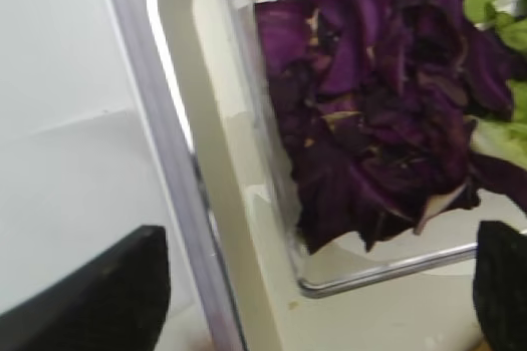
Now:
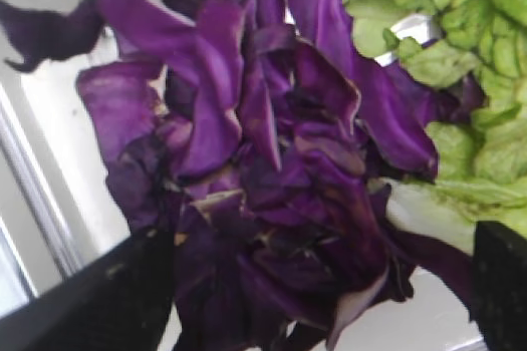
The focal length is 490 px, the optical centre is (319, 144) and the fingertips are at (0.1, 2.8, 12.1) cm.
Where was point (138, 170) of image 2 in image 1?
[294, 84]
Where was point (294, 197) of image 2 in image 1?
[401, 121]
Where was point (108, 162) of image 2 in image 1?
[271, 76]
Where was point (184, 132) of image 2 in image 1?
[323, 63]
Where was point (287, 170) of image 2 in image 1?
[405, 98]
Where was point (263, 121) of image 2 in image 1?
[395, 58]
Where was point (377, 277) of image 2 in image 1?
[458, 186]
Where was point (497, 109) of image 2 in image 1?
out of view
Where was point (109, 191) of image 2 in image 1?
[270, 97]
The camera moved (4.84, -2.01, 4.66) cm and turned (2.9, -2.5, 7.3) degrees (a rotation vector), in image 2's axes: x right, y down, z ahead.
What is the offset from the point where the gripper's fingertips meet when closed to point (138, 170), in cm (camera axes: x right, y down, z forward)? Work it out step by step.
Match in image 1: (294, 84)
Lens distortion: small
Corrected for the turn = (294, 84) rotated by (-2.9, 2.5, -7.3) degrees = (310, 111)
Disparity in x = 310 - 138 = 172 px
Pixels from centre = 310 - 319 = -9 px
Depth = (focal length × move right - pixels from centre × move ahead) / disparity = (490 × 4.84 - (-9) × 4.66) / 172 = (2371.6 - (-41.94)) / 172 = 2413.54 / 172 = 14.0 cm
Right of the camera = (x - centre x) × depth / focal length = (138 - 319) × 14.0 / 490 = -5.2 cm
Down from the camera = (y - centre y) × depth / focal length = (170 - 144) × 14.0 / 490 = 0.7 cm
Offset = (right, down, depth) - fingertips = (-5.2, 0.7, 14.0) - (0.1, 2.8, 12.1) = (-5.3, -2.1, 1.9) cm
Would closing now pinch that exact spot? no
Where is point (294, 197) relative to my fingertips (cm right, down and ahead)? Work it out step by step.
Match in image 1: (401, 121)
Lens distortion: small
Corrected for the turn = (401, 121) rotated by (-2.9, 2.5, -7.3) degrees = (421, 134)
Disparity in x = 421 - 294 = 127 px
Pixels from centre = 421 - 319 = 102 px
Depth = (focal length × move right - pixels from centre × move ahead) / disparity = (490 × 4.84 - 102 × 4.66) / 127 = (2371.6 - 475.32) / 127 = 1896.28 / 127 = 14.9 cm
Right of the camera = (x - centre x) × depth / focal length = (294 - 319) × 14.9 / 490 = -0.8 cm
Down from the camera = (y - centre y) × depth / focal length = (197 - 144) × 14.9 / 490 = 1.6 cm
Offset = (right, down, depth) - fingertips = (-0.8, 1.6, 14.9) - (0.1, 2.8, 12.1) = (-0.9, -1.2, 2.8) cm
Would closing now pinch that exact spot? no
